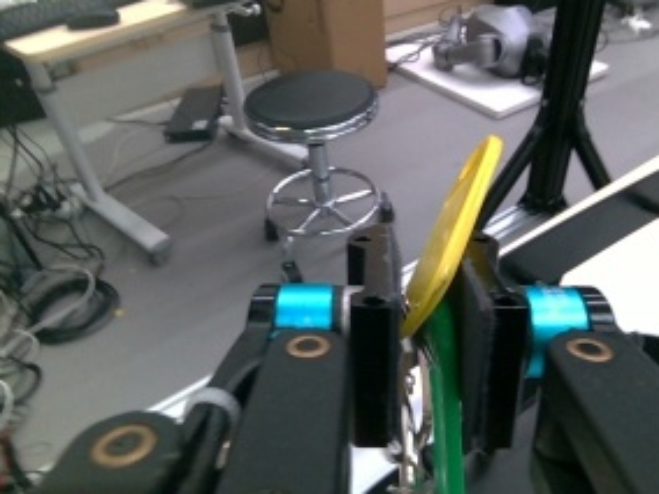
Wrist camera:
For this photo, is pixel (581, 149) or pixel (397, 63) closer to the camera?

pixel (581, 149)

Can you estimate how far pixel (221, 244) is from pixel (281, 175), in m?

0.4 m

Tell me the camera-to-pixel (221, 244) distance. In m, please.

1.5 m

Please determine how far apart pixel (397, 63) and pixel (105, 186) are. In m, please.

1.4 m

